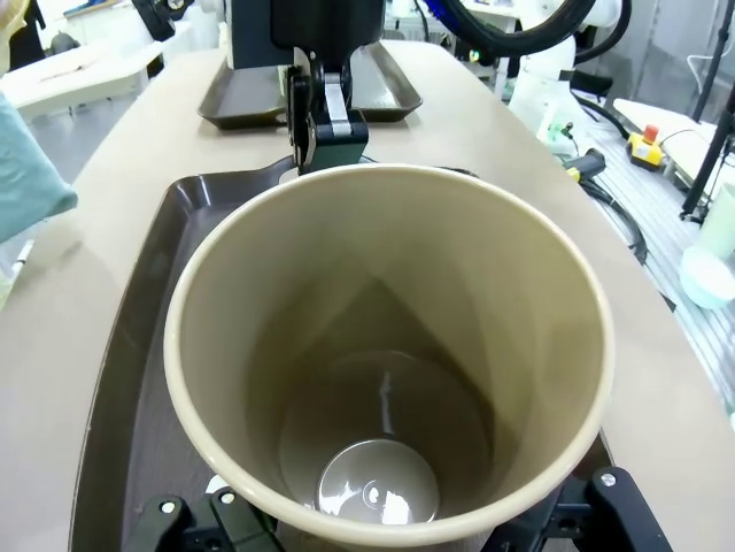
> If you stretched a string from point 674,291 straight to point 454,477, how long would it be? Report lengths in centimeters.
Approx. 59.0 centimeters.
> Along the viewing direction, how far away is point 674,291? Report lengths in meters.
Approx. 0.530 meters.
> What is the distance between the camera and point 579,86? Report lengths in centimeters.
Approx. 196.5 centimeters.
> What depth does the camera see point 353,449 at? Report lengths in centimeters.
Approx. 17.3 centimeters.
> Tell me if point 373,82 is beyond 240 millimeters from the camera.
Yes.
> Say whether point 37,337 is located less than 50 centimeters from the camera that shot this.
Yes.
